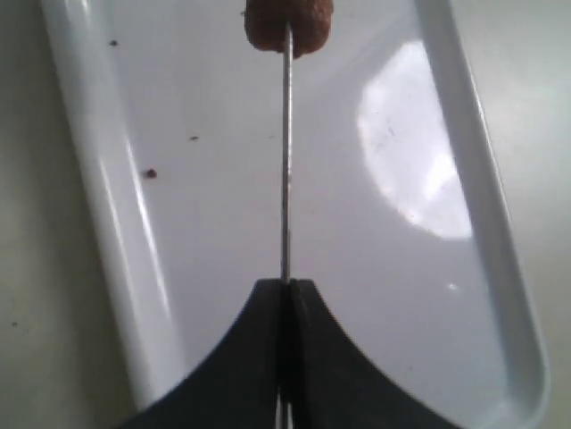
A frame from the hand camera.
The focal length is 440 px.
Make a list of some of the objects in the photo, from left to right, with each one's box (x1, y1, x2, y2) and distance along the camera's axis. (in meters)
1. white plastic tray: [43, 0, 549, 429]; 0.208 m
2. brown meat piece: [244, 0, 334, 58]; 0.110 m

